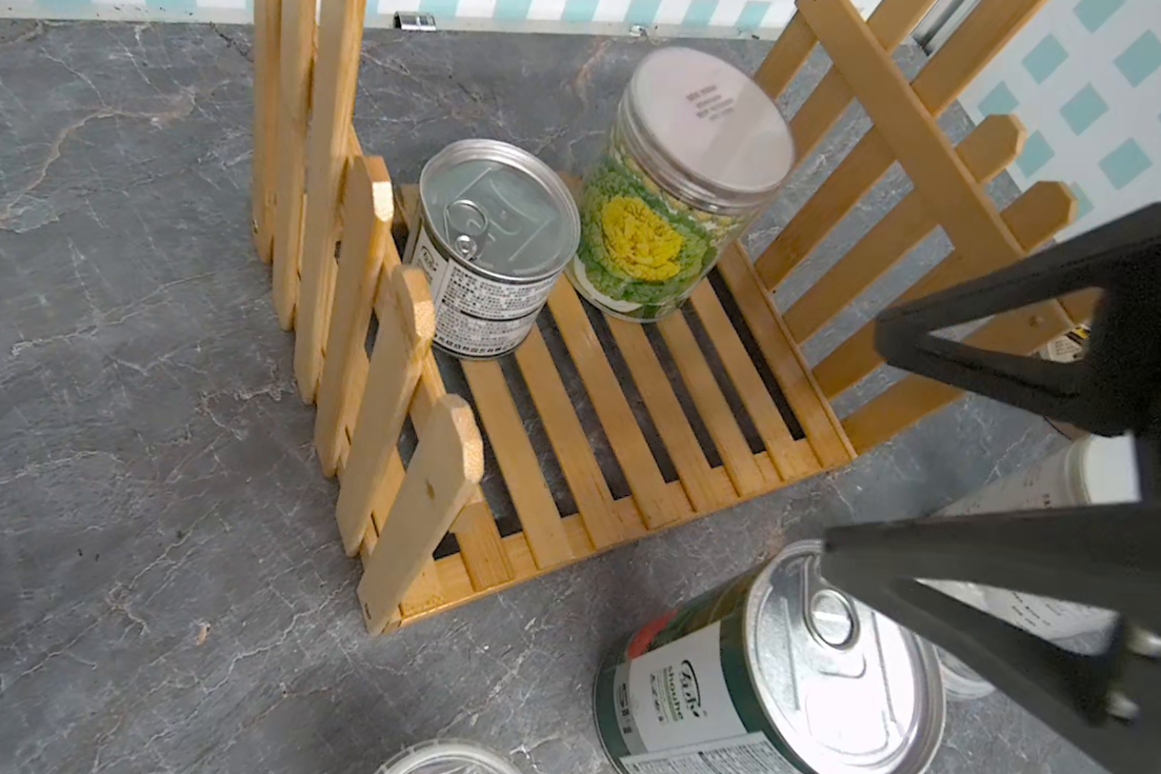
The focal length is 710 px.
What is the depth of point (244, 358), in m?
0.338
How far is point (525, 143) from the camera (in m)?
0.459
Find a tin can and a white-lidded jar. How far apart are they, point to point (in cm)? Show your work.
Tin can: pixel (484, 256), depth ≈ 30.2 cm
White-lidded jar: pixel (686, 184), depth ≈ 30.9 cm
Gap across the image ≈ 9.3 cm
Depth gap = 30.9 - 30.2 = 0.7 cm
Distance = √(gap across the image² + depth gap²) = √(9.3² + 0.7²) = 9.3 cm
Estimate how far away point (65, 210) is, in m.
0.342
